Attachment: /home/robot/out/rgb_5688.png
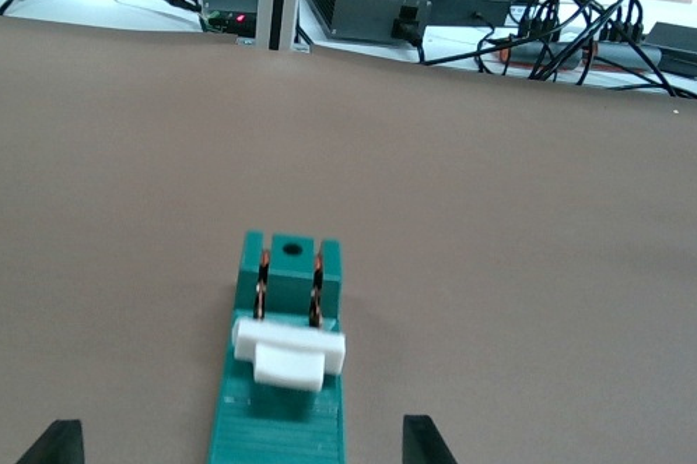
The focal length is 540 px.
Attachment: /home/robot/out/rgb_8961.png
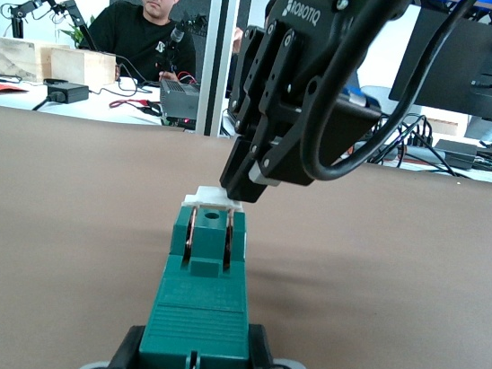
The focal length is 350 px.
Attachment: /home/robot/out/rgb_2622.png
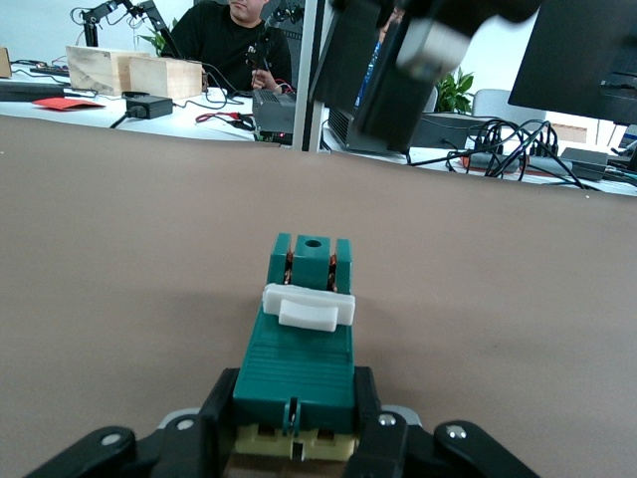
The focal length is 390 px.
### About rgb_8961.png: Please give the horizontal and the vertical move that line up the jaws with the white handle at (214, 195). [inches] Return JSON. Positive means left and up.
{"left_in": -0.3, "up_in": 2.7}

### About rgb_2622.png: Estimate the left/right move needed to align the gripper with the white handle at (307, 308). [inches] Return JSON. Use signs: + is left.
{"left_in": -0.2}

